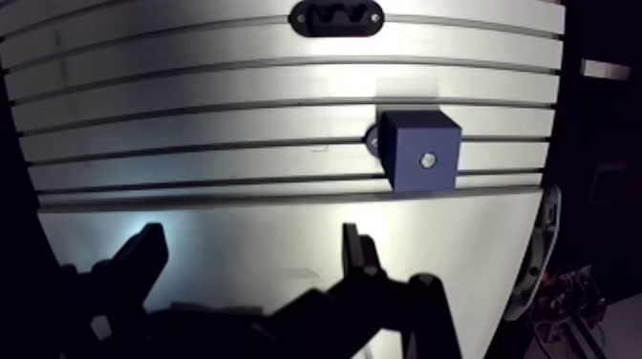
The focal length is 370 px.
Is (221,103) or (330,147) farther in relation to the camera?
(330,147)

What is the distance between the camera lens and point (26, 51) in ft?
1.178

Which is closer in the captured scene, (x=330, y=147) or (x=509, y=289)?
(x=330, y=147)

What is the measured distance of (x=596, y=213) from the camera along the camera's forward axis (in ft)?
5.578

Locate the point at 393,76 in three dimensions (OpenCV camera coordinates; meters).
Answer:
(0.089, -0.133, 0.411)

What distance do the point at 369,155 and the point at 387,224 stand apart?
10.3 centimetres

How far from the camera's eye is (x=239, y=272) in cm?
52.2

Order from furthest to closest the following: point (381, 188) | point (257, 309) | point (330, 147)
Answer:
1. point (257, 309)
2. point (381, 188)
3. point (330, 147)

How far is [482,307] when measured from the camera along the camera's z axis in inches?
23.08

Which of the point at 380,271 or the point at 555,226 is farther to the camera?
the point at 555,226

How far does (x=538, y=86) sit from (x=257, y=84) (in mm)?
369

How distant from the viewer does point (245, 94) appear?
0.414 meters

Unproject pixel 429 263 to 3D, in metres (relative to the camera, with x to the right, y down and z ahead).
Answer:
(0.170, 0.111, 0.529)

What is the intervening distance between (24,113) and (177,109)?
0.844 ft

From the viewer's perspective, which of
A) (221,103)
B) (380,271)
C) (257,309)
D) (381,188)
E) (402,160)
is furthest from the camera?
(257,309)

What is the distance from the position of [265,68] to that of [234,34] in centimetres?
5.4

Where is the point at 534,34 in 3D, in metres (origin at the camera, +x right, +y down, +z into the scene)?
(0.286, -0.204, 0.388)

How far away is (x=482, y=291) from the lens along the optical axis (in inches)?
22.29

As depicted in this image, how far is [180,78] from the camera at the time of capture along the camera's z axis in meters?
0.401

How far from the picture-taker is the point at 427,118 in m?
0.399

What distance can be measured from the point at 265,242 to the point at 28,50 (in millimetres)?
442

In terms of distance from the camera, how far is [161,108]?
416mm

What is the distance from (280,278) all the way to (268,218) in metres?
0.105
